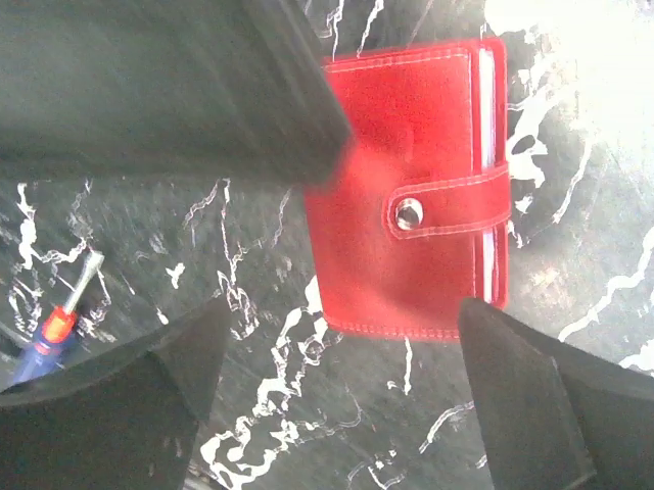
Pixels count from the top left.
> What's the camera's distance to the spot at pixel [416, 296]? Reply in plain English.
Depth: 15.9 centimeters.
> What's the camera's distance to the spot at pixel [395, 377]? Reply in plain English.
Depth: 21.4 centimeters.
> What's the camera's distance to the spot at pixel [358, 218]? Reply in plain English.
Depth: 15.6 centimeters.
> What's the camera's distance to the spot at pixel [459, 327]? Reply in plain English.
Depth: 14.7 centimeters.
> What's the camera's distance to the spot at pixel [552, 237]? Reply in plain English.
Depth: 16.1 centimeters.
